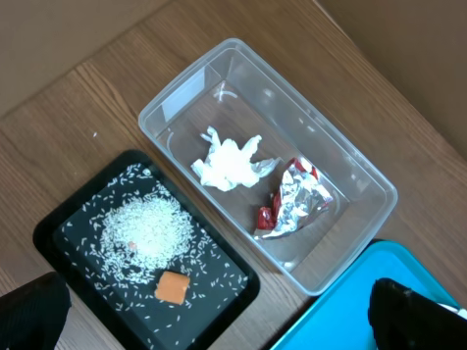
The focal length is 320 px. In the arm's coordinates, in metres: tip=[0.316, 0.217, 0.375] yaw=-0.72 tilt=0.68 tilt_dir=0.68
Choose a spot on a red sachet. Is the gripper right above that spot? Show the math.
Red sachet: pixel (267, 218)
Going straight down, the gripper lands at: (183, 253)
Error right in the image ≈ 0.113 m
Error up in the image ≈ 0.050 m
Image right, in the arm's axes = (cos(yaw), sin(yaw)) = (cos(-0.72), sin(-0.72)) = (0.752, -0.659)
Image up, in the arm's axes = (-sin(yaw), cos(yaw)) = (0.659, 0.752)
Move = error right * image right + error up * image up = 0.113 * (0.752, -0.659) + 0.050 * (0.659, 0.752) = (0.118, -0.037) m
New position = tip + move = (0.316, 0.217) + (0.118, -0.037) = (0.434, 0.180) m
Distance to move = sqrt(0.118^2 + (-0.037)^2) = 0.124 m
Lined up (within 0.02 m)? 0.124 >= 0.02, so no
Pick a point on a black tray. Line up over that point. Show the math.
Black tray: pixel (67, 246)
Going straight down, the gripper lands at: (183, 253)
Error right in the image ≈ -0.164 m
Error up in the image ≈ 0.008 m
Image right, in the arm's axes = (cos(yaw), sin(yaw)) = (cos(-0.72), sin(-0.72)) = (0.752, -0.659)
Image up, in the arm's axes = (-sin(yaw), cos(yaw)) = (0.659, 0.752)
Move = error right * image right + error up * image up = -0.164 * (0.752, -0.659) + 0.008 * (0.659, 0.752) = (-0.118, 0.114) m
New position = tip + move = (0.316, 0.217) + (-0.118, 0.114) = (0.198, 0.331) m
Distance to move = sqrt((-0.118)^2 + 0.114^2) = 0.164 m
Lined up before the move (within 0.02 m)? 0.164 >= 0.02, so no
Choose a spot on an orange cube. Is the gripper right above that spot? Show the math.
Orange cube: pixel (172, 287)
Going straight down, the gripper lands at: (183, 253)
Error right in the image ≈ -0.014 m
Error up in the image ≈ -0.045 m
Image right, in the arm's axes = (cos(yaw), sin(yaw)) = (cos(-0.72), sin(-0.72)) = (0.752, -0.659)
Image up, in the arm's axes = (-sin(yaw), cos(yaw)) = (0.659, 0.752)
Move = error right * image right + error up * image up = -0.014 * (0.752, -0.659) + (-0.045) * (0.659, 0.752) = (-0.040, -0.025) m
New position = tip + move = (0.316, 0.217) + (-0.040, -0.025) = (0.276, 0.192) m
Distance to move = sqrt((-0.040)^2 + (-0.025)^2) = 0.047 m
Lined up (within 0.02 m)? 0.047 >= 0.02, so no
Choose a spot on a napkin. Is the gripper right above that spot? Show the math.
Napkin: pixel (233, 166)
Going straight down, the gripper lands at: (183, 253)
Error right in the image ≈ 0.068 m
Error up in the image ≈ 0.123 m
Image right, in the arm's axes = (cos(yaw), sin(yaw)) = (cos(-0.72), sin(-0.72)) = (0.752, -0.659)
Image up, in the arm's axes = (-sin(yaw), cos(yaw)) = (0.659, 0.752)
Move = error right * image right + error up * image up = 0.068 * (0.752, -0.659) + 0.123 * (0.659, 0.752) = (0.132, 0.048) m
New position = tip + move = (0.316, 0.217) + (0.132, 0.048) = (0.448, 0.265) m
Distance to move = sqrt(0.132^2 + 0.048^2) = 0.140 m
Lined up (within 0.02 m)? 0.140 >= 0.02, so no
